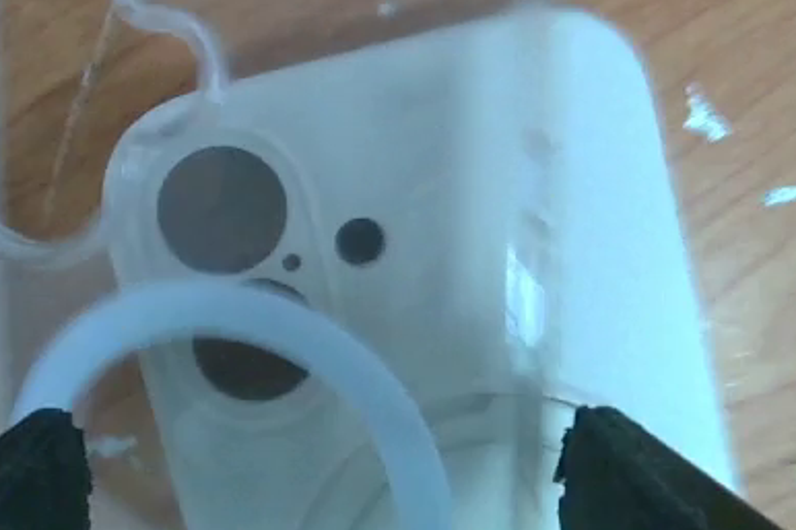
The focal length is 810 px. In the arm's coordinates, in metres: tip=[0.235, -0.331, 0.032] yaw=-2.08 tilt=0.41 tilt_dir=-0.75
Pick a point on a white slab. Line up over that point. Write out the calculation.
White slab: pixel (568, 223)
Going straight down, the gripper lands at: (317, 429)
Gap right in the picture ≈ 0.033 m
Gap up in the picture ≈ 0.025 m
Picture right, in the arm's axes = (cos(yaw), sin(yaw)) = (cos(-2.08), sin(-2.08)) = (-0.487, -0.873)
Picture up, in the arm's axes = (-sin(yaw), cos(yaw)) = (0.873, -0.487)
Move = gap right * picture right + gap up * picture up = 0.033 * (-0.487, -0.873) + 0.025 * (0.873, -0.487) = (0.006, -0.041) m
New position = tip + move = (0.235, -0.331) + (0.006, -0.041) = (0.241, -0.372) m
Distance to move = sqrt(0.006^2 + (-0.041)^2) = 0.041 m
Lined up before moving (within 0.02 m)? 0.041 >= 0.02, so no
